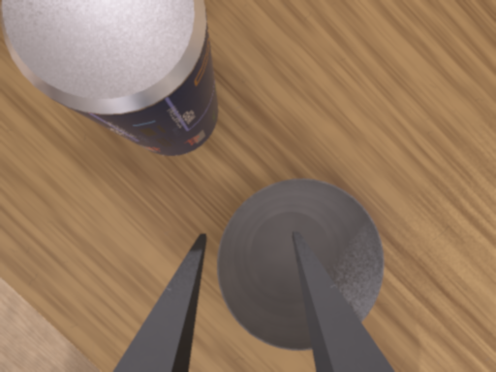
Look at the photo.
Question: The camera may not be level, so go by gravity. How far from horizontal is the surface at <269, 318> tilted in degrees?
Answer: 49°.

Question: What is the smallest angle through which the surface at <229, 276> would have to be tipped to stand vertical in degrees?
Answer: 35°.

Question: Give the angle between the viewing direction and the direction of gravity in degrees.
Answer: 5°.

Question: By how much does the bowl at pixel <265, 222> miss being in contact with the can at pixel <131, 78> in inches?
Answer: 2 inches.

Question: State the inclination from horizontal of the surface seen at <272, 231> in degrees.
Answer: 0°.

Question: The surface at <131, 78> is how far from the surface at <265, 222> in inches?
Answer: 5 inches.

